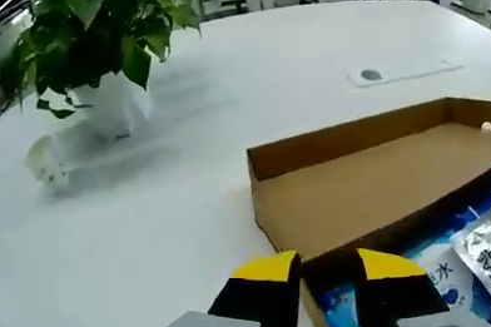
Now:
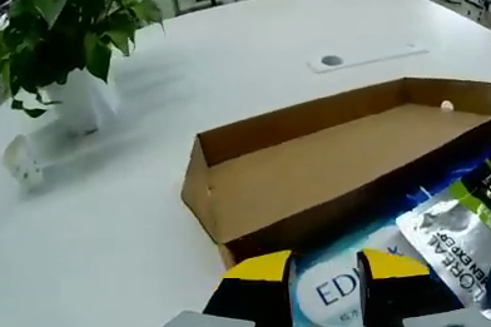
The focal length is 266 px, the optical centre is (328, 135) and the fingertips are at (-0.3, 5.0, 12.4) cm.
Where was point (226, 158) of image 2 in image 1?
[275, 174]
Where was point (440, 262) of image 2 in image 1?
[487, 277]
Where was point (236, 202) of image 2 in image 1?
[289, 218]
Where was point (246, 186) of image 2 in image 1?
[296, 202]
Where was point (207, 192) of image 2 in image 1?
[262, 207]
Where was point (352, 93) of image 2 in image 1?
[400, 112]
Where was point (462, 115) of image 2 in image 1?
out of view
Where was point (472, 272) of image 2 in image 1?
out of view
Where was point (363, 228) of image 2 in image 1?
[416, 245]
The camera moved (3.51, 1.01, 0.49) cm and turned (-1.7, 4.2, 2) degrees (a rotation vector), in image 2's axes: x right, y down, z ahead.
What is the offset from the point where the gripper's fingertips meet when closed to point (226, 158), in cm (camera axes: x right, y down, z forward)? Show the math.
Match in image 1: (275, 174)
Lens distortion: too large to triangulate
Estimated depth ~ 28.4 cm
Right of the camera ~ -11.6 cm
Down from the camera ~ 2.6 cm
Offset = (right, down, depth) - fingertips = (-11.6, 2.6, 28.4) - (-0.3, 5.0, 12.4) = (-11.3, -2.4, 16.0) cm
Would closing now pinch that exact spot? no
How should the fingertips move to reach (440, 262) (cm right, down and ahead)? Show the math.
Match in image 1: (487, 277)
Lens distortion: too large to triangulate
Estimated depth ~ 16.5 cm
Right of the camera ~ 8.1 cm
Down from the camera ~ 9.2 cm
Offset = (right, down, depth) - fingertips = (8.1, 9.2, 16.5) - (-0.3, 5.0, 12.4) = (8.4, 4.2, 4.1) cm
Would closing now pinch that exact spot? no
